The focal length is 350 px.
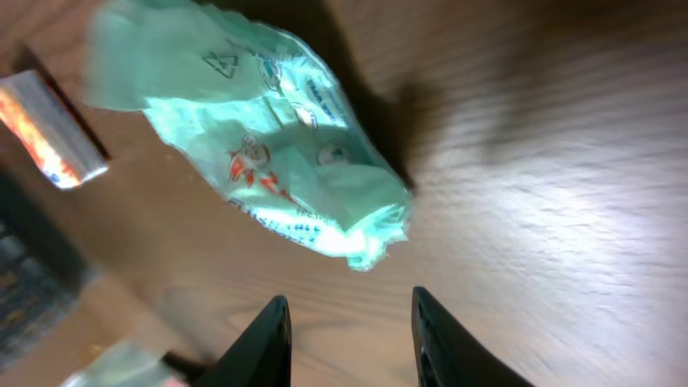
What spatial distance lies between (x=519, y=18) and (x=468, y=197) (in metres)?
0.057

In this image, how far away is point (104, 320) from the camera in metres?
0.791

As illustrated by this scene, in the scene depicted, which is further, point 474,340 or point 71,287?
point 71,287

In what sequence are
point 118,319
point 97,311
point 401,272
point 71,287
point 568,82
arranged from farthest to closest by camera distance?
point 97,311 → point 118,319 → point 71,287 → point 401,272 → point 568,82

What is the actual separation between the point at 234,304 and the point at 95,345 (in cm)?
82.0

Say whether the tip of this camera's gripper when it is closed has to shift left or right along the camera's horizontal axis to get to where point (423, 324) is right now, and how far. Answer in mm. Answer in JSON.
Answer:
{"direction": "right", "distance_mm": 18}

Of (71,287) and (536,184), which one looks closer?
(536,184)

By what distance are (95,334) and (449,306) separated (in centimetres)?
100.0

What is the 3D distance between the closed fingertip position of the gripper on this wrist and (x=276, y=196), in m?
0.041

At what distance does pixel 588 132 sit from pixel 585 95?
0.010 m

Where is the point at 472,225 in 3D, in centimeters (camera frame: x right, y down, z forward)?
(4.7, 1.2, 12.6)

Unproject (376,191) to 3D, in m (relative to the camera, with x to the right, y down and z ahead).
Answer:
(0.011, 0.000, 0.107)

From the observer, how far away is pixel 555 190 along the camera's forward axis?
0.339 feet

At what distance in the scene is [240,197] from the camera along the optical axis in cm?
11.0

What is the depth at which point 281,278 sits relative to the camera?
0.225 metres

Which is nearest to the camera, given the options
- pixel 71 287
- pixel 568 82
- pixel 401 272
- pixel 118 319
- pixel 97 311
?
pixel 568 82

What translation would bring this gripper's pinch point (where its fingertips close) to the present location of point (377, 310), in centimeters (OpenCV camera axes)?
(2.0, 2.9, 9.4)

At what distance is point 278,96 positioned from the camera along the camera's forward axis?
10.8 centimetres

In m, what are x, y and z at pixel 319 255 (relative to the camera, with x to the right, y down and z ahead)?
(-0.011, 0.034, 0.187)

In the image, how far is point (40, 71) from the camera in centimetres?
23.1

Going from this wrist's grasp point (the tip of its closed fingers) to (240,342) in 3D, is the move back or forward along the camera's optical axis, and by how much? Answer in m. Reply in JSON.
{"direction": "back", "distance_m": 0.027}

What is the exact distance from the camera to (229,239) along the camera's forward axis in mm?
231

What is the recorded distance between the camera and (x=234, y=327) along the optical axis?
333mm

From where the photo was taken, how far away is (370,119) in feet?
0.401

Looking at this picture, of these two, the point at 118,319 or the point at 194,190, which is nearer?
the point at 194,190

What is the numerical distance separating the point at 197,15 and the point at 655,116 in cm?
11.6

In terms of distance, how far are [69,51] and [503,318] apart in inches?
10.45
